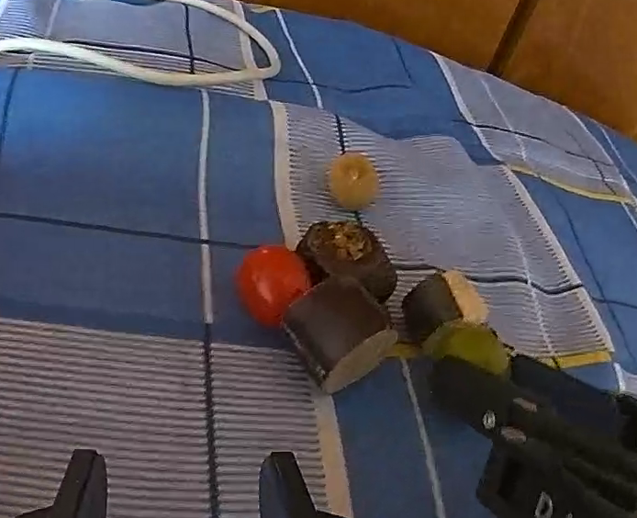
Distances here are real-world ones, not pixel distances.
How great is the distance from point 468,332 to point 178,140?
156 millimetres

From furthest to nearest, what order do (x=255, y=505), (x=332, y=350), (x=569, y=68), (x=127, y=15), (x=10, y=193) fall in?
(x=569, y=68) → (x=127, y=15) → (x=10, y=193) → (x=332, y=350) → (x=255, y=505)

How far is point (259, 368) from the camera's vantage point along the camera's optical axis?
0.195 metres

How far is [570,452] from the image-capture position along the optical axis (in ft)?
0.418

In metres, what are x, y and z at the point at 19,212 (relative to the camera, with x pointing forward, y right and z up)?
(0.204, -0.118, 0.021)

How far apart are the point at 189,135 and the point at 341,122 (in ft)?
0.303

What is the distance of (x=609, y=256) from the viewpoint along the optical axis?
0.350 m

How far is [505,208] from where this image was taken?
328mm

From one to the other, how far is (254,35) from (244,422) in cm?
28.0

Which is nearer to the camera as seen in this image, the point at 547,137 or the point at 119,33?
the point at 119,33

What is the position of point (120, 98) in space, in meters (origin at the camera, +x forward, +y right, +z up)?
(0.253, -0.092, 0.079)

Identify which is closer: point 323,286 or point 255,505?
point 255,505

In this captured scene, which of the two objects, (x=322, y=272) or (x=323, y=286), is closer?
(x=323, y=286)

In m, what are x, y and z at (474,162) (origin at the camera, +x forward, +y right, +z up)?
(0.359, 0.104, 0.064)

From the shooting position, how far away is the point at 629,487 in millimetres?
102

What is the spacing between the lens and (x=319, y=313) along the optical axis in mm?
187

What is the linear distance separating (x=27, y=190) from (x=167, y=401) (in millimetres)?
113

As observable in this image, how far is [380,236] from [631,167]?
1.213ft

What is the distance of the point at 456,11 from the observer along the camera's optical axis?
0.470 m

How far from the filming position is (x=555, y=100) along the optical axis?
0.558 metres

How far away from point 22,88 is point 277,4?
261 millimetres

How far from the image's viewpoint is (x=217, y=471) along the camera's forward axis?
16.1 cm

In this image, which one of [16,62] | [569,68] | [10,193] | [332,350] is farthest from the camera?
[569,68]
